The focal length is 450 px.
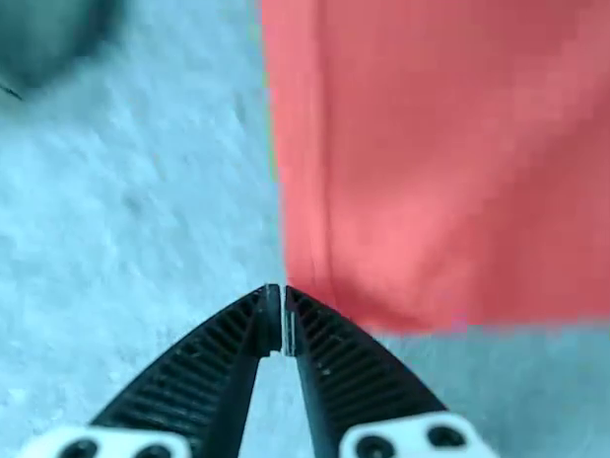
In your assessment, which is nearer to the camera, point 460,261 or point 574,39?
point 574,39

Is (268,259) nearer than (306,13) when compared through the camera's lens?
No

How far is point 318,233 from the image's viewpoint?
16.8cm

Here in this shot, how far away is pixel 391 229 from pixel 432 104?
0.149 ft

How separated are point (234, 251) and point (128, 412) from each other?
0.320ft

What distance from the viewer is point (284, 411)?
0.696 feet

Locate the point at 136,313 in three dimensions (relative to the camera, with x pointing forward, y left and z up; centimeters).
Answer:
(18.9, 7.1, -3.6)

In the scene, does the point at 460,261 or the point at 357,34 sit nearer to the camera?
the point at 357,34

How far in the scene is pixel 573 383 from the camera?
0.675 ft

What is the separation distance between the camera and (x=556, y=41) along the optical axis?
139mm

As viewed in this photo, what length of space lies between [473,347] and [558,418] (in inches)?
2.42

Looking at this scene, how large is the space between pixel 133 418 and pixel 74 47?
0.350ft

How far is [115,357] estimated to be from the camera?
0.654 feet

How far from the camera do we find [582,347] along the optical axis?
0.198 m

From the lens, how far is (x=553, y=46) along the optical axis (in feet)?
0.458

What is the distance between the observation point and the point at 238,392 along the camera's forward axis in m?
0.100

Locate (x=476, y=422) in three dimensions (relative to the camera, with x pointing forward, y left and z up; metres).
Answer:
(0.214, -0.081, -0.091)

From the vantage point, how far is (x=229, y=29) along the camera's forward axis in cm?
14.2

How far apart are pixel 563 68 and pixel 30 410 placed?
0.859ft

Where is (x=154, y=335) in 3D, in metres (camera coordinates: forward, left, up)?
(0.194, 0.065, -0.046)

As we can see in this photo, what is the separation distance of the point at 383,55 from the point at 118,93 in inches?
3.48
